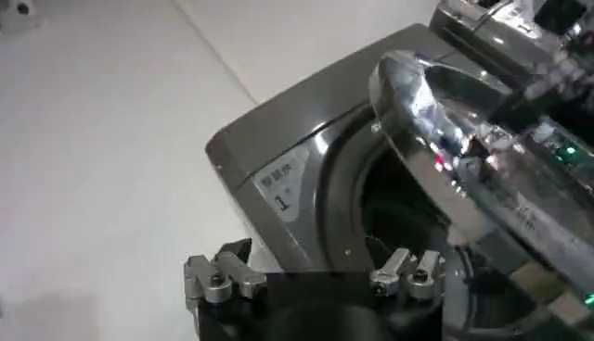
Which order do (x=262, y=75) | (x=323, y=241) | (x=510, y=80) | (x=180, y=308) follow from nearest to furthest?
1. (x=323, y=241)
2. (x=510, y=80)
3. (x=180, y=308)
4. (x=262, y=75)

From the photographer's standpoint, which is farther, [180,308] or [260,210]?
[180,308]

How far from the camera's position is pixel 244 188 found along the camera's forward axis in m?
0.630

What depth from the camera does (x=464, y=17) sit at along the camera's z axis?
81.6cm

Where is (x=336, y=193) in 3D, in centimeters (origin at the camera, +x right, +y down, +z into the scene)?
(8.1, 4.4, 59.6)

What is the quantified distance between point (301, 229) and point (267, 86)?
133.0 centimetres

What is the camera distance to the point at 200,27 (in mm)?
1999

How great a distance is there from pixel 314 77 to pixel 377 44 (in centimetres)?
20.8

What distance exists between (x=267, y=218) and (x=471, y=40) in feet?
2.361

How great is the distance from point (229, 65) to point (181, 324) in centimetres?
139.5

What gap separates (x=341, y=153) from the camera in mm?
635

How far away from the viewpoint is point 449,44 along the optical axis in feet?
2.816

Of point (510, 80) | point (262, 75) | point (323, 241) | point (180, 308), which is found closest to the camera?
point (323, 241)

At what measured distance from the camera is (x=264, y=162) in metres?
0.627

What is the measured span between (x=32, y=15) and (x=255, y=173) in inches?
99.09

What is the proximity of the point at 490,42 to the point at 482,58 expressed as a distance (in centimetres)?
4.3

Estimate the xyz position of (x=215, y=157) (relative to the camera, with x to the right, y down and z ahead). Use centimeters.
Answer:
(-17.5, -3.0, 67.5)

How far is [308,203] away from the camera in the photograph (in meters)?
0.585

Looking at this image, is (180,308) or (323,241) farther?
(180,308)

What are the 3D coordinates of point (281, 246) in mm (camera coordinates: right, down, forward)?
(-25, 141, 573)

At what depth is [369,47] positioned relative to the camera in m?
0.782

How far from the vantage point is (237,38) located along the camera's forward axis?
6.369ft

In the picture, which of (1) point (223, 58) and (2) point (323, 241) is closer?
(2) point (323, 241)
